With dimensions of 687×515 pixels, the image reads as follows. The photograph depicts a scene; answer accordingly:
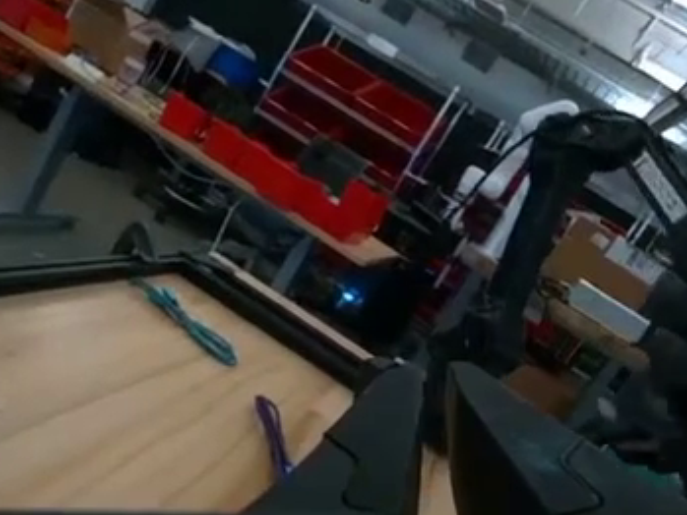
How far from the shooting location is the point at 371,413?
0.268 ft

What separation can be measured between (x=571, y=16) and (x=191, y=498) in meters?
4.42

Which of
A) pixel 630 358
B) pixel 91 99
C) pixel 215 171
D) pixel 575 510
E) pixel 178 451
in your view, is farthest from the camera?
pixel 91 99

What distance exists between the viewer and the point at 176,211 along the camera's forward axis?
14.161ft

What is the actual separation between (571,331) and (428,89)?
109.42 inches

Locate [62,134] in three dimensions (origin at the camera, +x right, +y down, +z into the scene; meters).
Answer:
(-1.237, -0.540, 2.911)

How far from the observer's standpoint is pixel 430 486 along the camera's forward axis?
0.64 metres

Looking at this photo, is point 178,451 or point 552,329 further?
point 552,329

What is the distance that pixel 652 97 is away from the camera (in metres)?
4.33

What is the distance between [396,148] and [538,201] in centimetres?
366.3

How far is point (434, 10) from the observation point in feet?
15.54

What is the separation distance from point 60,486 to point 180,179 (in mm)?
4029

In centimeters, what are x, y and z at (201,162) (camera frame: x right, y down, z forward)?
(-50.6, -34.1, 234.7)

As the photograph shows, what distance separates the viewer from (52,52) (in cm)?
255.3

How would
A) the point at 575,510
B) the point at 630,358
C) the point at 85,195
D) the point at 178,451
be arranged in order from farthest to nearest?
1. the point at 85,195
2. the point at 630,358
3. the point at 178,451
4. the point at 575,510

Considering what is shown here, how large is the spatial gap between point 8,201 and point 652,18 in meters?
3.87

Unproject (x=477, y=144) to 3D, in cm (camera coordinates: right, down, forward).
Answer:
(92.7, -77.7, 438.1)

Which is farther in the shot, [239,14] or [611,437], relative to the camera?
[239,14]

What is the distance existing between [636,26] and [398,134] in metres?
1.68

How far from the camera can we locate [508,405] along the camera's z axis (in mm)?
85

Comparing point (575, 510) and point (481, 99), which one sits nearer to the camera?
point (575, 510)

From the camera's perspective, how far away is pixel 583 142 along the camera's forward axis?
0.71 meters

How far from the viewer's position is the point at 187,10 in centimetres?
494.0
